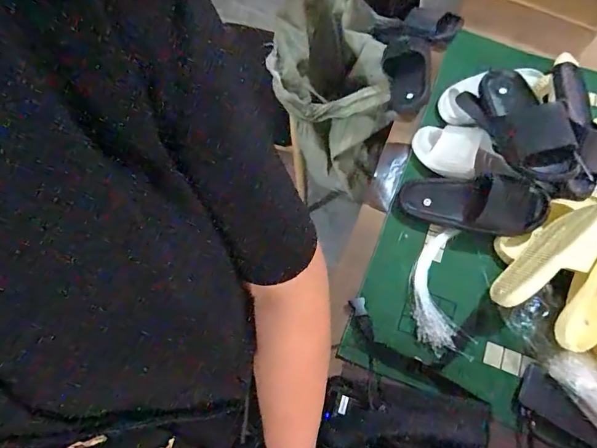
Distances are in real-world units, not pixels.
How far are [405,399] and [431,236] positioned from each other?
12.04 inches

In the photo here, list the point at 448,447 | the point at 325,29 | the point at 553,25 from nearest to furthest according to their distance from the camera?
the point at 448,447
the point at 325,29
the point at 553,25

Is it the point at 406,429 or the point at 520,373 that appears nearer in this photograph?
the point at 406,429

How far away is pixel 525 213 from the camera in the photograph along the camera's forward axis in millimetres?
777

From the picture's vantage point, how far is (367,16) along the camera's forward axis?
1.168m

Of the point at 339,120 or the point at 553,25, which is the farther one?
the point at 553,25

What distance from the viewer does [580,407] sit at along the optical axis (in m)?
0.665

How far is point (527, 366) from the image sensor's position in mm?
707

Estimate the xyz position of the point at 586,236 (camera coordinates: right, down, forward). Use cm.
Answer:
(48.3, 2.0, 70.1)

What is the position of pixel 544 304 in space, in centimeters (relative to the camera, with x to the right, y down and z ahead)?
(42.0, 13.7, 71.3)

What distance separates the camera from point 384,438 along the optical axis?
0.622m

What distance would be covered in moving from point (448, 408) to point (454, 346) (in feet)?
0.335

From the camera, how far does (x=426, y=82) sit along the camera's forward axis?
3.232 ft

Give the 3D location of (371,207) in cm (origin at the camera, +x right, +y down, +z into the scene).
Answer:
(15.2, -3.4, 86.7)

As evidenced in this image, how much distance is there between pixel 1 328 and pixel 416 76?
3.156ft

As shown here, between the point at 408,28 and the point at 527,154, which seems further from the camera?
the point at 408,28

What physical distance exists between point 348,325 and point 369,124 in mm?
563

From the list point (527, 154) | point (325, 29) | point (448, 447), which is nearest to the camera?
point (448, 447)

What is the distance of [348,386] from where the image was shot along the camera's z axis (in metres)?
0.675

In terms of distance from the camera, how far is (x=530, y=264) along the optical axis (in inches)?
28.56

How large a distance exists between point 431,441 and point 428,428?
0.065ft

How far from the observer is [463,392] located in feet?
2.257

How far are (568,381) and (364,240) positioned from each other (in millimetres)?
419
